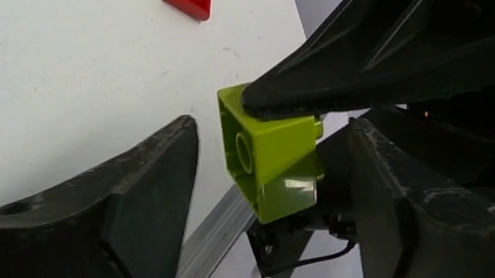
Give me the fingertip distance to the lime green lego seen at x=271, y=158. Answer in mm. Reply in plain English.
Straight-line range from the fingertips to the lime green lego seen at x=271, y=158: 20 millimeters.
